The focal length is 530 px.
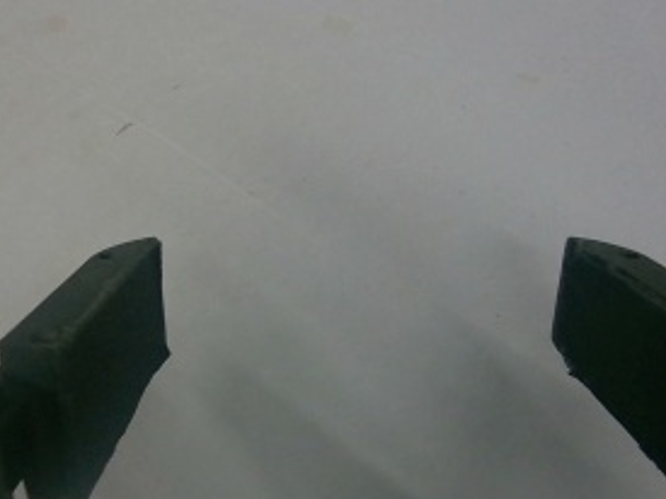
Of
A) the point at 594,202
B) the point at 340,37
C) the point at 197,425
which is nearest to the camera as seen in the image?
the point at 197,425

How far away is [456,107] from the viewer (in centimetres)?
15.0

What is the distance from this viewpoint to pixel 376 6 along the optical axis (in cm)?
16.8

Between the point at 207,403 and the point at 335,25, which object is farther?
the point at 335,25

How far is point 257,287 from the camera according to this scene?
0.413 feet

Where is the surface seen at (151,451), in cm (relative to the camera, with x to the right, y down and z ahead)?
(-3.8, 4.2, 11.0)

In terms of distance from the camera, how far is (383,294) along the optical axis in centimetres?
12.6

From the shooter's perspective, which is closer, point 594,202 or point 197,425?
point 197,425

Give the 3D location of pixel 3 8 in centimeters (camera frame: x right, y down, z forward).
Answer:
(-10.9, -7.9, 16.5)

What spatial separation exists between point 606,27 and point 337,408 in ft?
0.467

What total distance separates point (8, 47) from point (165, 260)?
0.311 feet

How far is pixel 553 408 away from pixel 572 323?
33 millimetres

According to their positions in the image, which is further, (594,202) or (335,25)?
(335,25)

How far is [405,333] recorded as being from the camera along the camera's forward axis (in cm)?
12.2

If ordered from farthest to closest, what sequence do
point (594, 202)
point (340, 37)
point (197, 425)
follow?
point (340, 37) > point (594, 202) > point (197, 425)

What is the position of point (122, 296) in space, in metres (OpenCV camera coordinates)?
(-0.031, 0.007, 0.077)

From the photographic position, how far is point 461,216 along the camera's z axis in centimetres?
13.5

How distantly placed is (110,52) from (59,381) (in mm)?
129

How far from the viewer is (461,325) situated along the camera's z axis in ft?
0.403

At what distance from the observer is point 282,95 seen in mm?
151

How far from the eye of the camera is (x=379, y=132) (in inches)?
5.75

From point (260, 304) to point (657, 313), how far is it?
0.080m

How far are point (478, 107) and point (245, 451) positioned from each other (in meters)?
0.109
